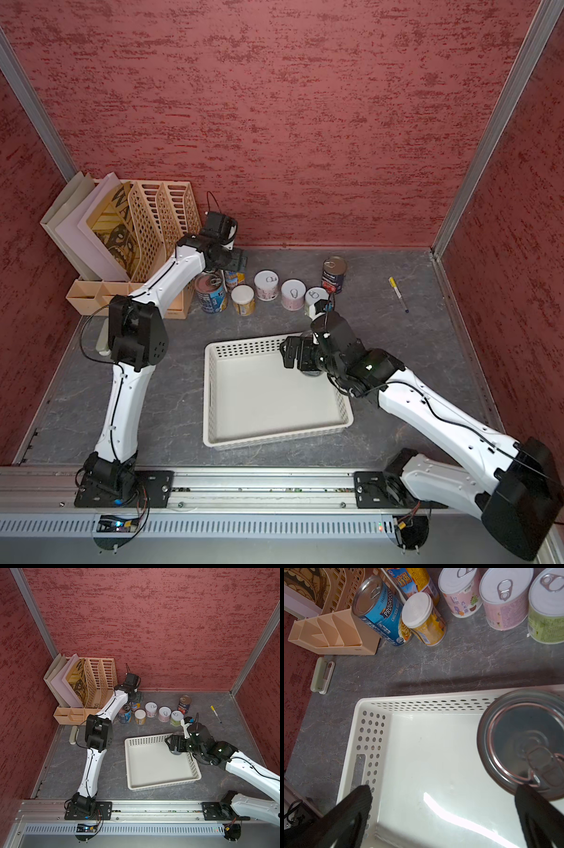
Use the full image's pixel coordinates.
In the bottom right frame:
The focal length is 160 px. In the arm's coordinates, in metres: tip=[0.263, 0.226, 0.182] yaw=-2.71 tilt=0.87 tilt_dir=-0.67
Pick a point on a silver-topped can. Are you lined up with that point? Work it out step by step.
Silver-topped can: pixel (534, 742)
Spot straight below the gripper: (494, 771)
Offset right in the picture ≈ 0.054 m
Offset up in the picture ≈ 0.032 m
Picture right, in the arm's axes = (cos(yaw), sin(yaw)) = (cos(-2.71), sin(-2.71)) = (-0.908, -0.418)
Picture up, in the arm's axes = (-sin(yaw), cos(yaw)) = (0.418, -0.908)
Move = offset right · picture right + offset up · picture up = 0.054 · (-0.908, -0.418) + 0.032 · (0.418, -0.908) = (-0.036, -0.052) m
Target = tip + move = (0.263, 0.226) + (-0.036, -0.052) = (0.227, 0.174) m
Length of the move = √((-0.036)² + (-0.052)²) = 0.063 m
Lined up (within 0.02 m)? 0.063 ≥ 0.02, so no
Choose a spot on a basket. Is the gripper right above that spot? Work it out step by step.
Basket: pixel (413, 761)
Spot straight below the gripper: (494, 771)
Offset right in the picture ≈ -0.149 m
Offset up in the picture ≈ 0.010 m
Picture right, in the arm's axes = (cos(yaw), sin(yaw)) = (cos(-2.71), sin(-2.71)) = (-0.908, -0.418)
Picture up, in the arm's axes = (-sin(yaw), cos(yaw)) = (0.418, -0.908)
Move = offset right · picture right + offset up · picture up = -0.149 · (-0.908, -0.418) + 0.010 · (0.418, -0.908) = (0.139, 0.053) m
Target = tip + move = (0.263, 0.226) + (0.139, 0.053) = (0.402, 0.279) m
Length of the move = √(0.139² + 0.053²) = 0.149 m
Lined up (within 0.02 m)? 0.149 ≥ 0.02, so no
